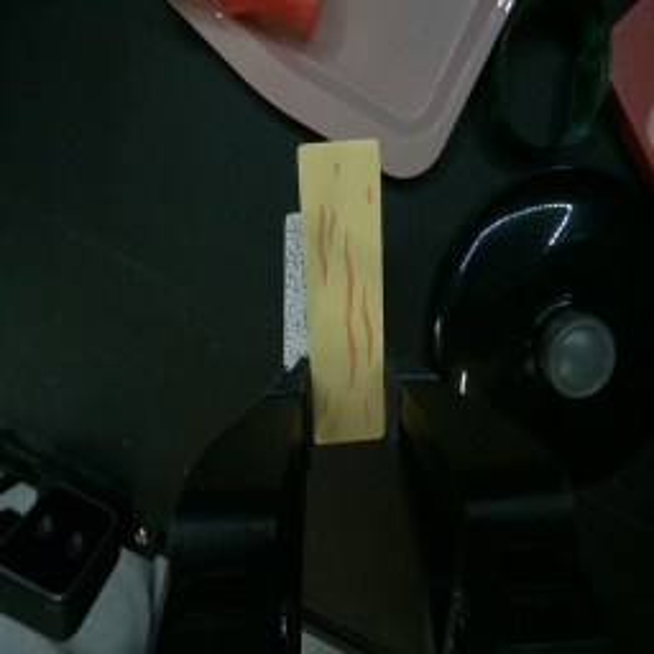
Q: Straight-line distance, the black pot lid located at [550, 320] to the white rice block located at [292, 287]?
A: ~11.7 cm
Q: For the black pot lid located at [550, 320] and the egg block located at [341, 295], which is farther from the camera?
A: The black pot lid
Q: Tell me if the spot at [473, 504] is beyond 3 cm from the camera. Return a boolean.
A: True
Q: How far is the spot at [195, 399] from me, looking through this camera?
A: ~21.7 cm
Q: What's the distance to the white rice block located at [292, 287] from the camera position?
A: ~19.4 cm
